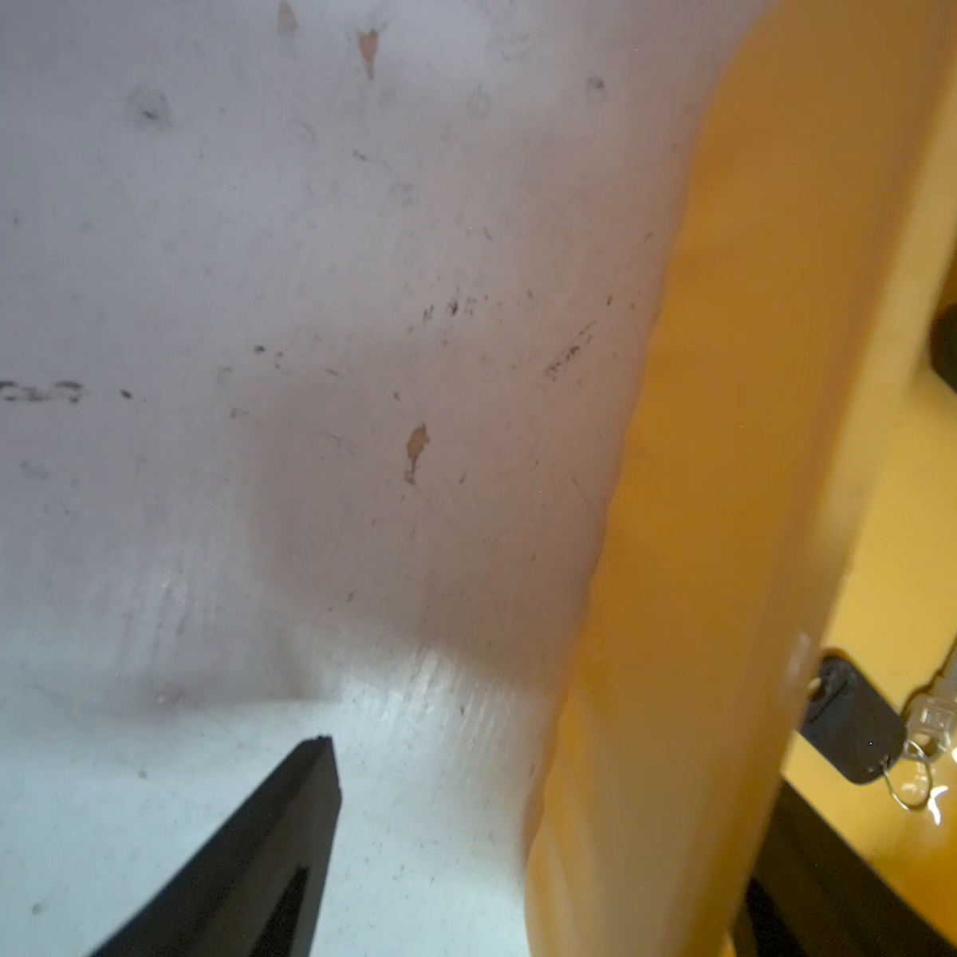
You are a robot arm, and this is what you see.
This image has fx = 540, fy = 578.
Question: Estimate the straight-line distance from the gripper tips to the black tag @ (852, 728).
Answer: Approx. 10.5 cm

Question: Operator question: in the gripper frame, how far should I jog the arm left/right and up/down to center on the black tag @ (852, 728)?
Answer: 9.1 cm right, then 3.6 cm down

